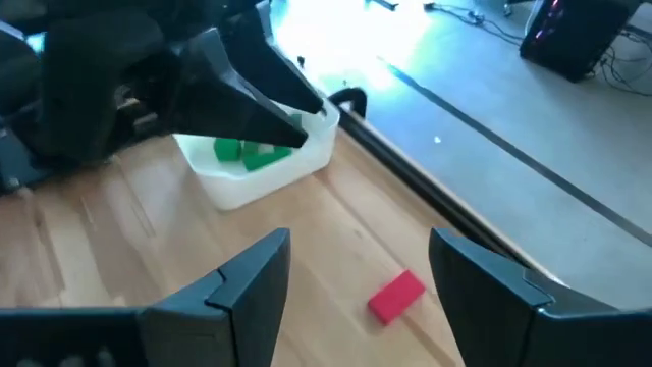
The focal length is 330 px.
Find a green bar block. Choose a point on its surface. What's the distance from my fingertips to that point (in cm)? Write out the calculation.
Where the fingertips would meet: pixel (365, 240), depth ≈ 10.9 cm
Green bar block: pixel (227, 147), depth ≈ 46.2 cm
Ahead = object depth - fingertip depth = 46.2 - 10.9 = 35.3 cm
Right of the fingertips ≈ -15.8 cm
Down from the fingertips ≈ -7.0 cm
Total distance = √(ahead² + right² + down²) = √(35.3² + (-15.8)² + (-7.0)²) = 39.3 cm
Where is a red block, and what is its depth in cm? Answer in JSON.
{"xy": [392, 300], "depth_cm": 35.2}
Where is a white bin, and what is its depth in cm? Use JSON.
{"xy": [234, 187], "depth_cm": 40.0}
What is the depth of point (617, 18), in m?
2.004
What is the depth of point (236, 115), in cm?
17.6
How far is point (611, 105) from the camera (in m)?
2.130
